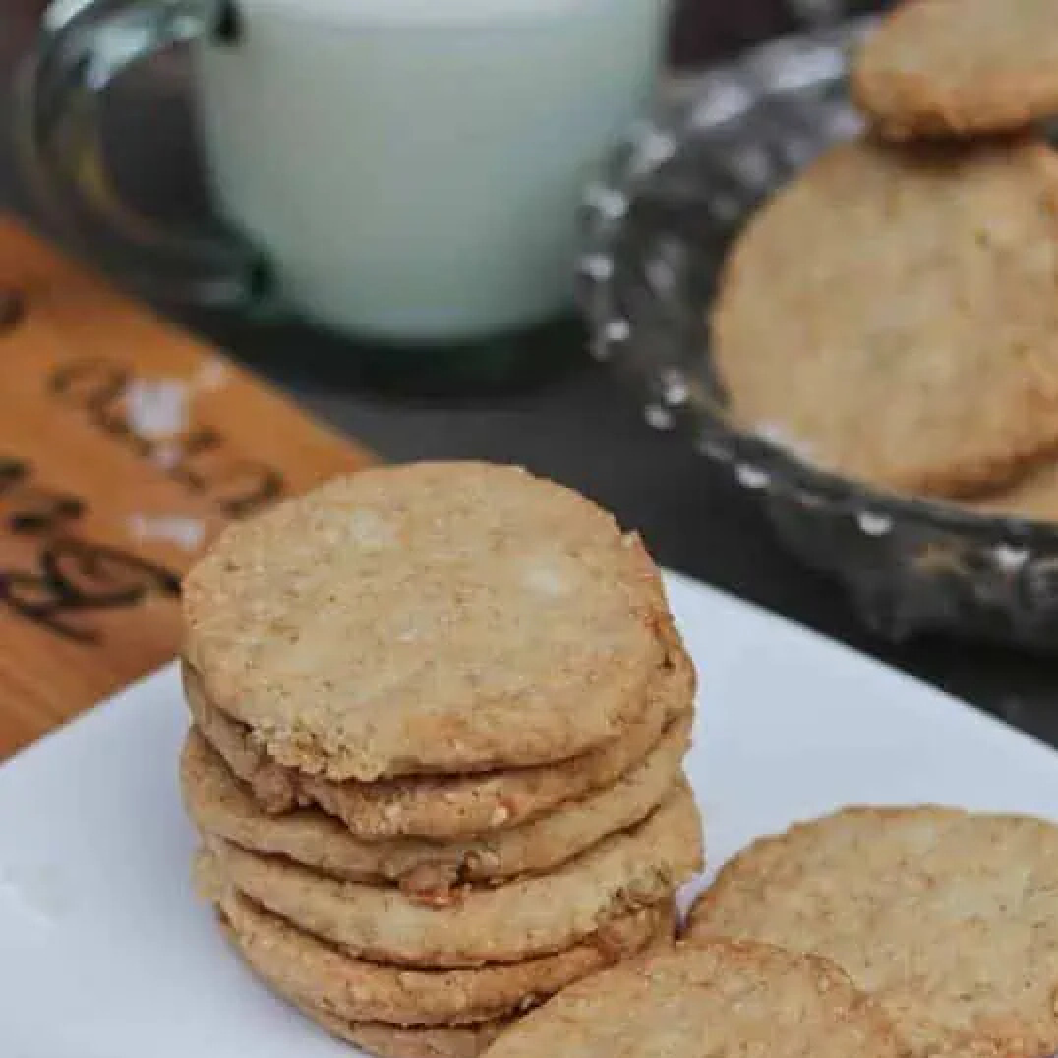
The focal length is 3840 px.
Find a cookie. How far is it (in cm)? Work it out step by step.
Position in the image: (451, 789)
Opposite edges: (235, 773), (687, 722)
Apparent span = √((687 - 235)² + (773 - 722)²) = 455 px
True span ≈ 5.8 cm
Distance = focal length · true span / apparent span = 3840 · 5.8 / 455 = 48.9 cm
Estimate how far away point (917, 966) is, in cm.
50.6
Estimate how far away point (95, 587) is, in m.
0.63
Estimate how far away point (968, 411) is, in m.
0.60
